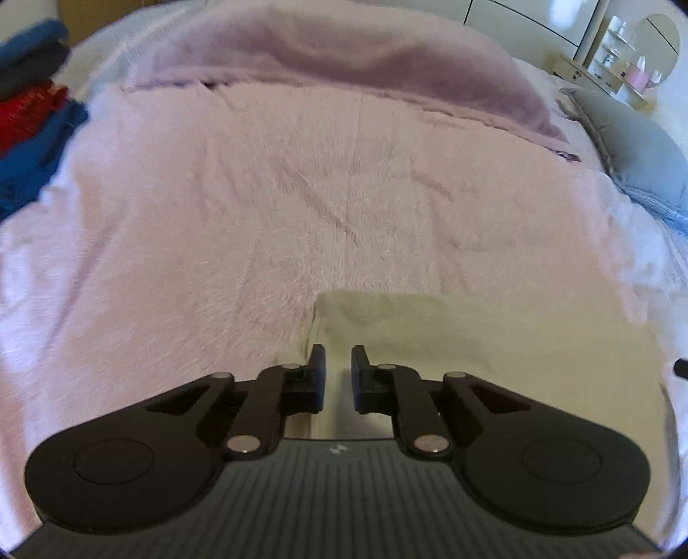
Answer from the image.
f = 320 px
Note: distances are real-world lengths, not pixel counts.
- how far apart pixel (471, 71) and pixel (407, 72)
- About 10.9 cm, straight-line.
- Depth to pixel (120, 232), please.
- About 24.3 cm from the camera.
- From the camera, how far is pixel (75, 323)?
- Roughly 18.8 cm from the viewpoint.
- Estimate depth: pixel (605, 336).
- Roughly 23.4 cm from the viewpoint.
